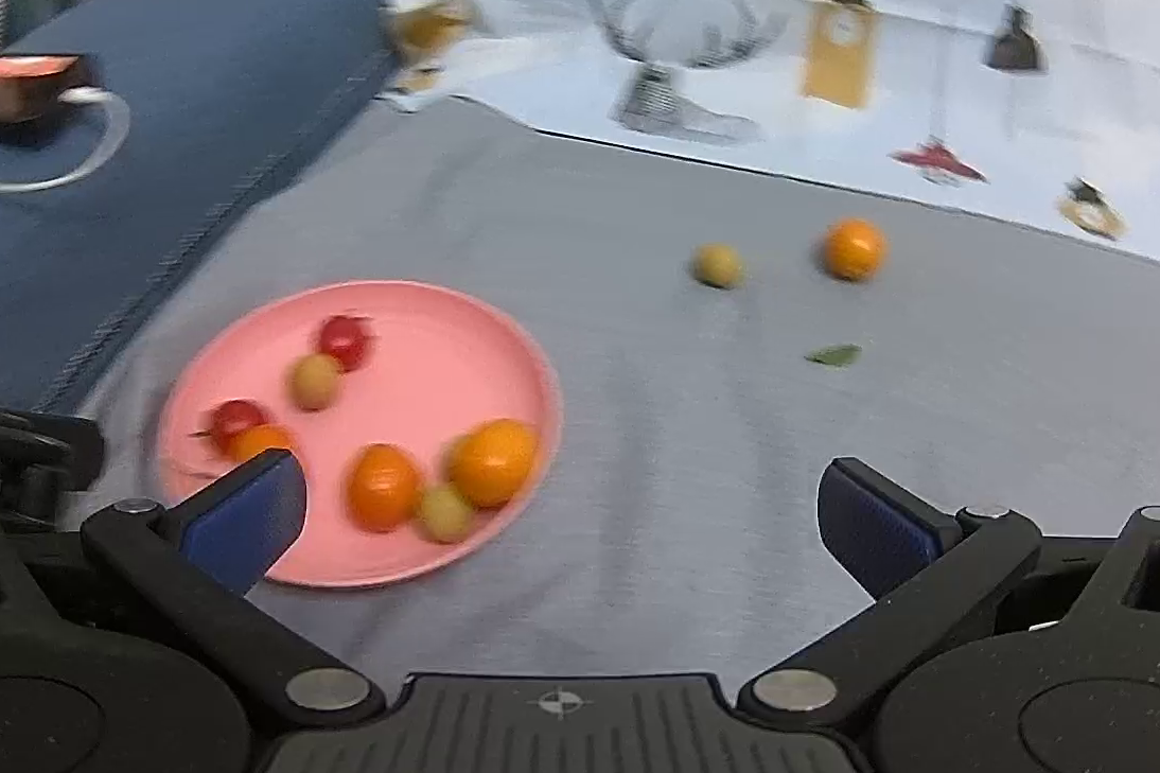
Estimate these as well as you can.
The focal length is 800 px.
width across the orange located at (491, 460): 4.1 centimeters.
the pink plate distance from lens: 42.6 centimeters.
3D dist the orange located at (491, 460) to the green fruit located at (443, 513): 3.4 centimeters.
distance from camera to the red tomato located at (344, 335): 41.7 centimeters.
